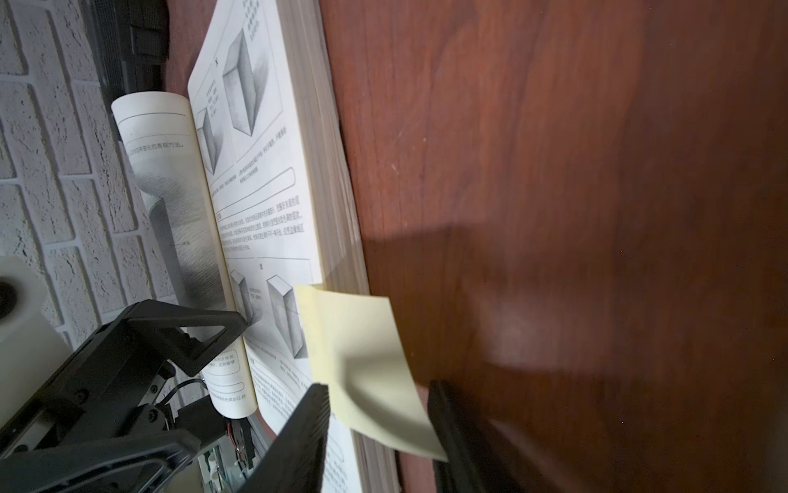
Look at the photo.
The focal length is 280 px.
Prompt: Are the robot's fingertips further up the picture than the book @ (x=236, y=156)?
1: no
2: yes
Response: 1

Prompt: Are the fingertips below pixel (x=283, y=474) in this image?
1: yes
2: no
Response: 2

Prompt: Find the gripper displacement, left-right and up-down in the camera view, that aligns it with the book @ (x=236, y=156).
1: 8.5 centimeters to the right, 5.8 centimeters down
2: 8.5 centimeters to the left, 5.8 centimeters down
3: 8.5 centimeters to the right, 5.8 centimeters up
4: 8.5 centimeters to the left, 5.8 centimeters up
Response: 4

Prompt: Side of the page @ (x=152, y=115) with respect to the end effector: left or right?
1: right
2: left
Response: 2

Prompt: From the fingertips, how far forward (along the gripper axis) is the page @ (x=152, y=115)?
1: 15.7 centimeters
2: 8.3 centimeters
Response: 1

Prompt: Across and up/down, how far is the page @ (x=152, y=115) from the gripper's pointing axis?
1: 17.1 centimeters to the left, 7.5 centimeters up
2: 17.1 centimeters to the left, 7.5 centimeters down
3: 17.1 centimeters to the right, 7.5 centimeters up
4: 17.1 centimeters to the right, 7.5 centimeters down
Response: 1

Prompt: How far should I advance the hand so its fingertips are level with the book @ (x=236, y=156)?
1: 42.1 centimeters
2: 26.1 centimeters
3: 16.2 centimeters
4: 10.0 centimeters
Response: 4

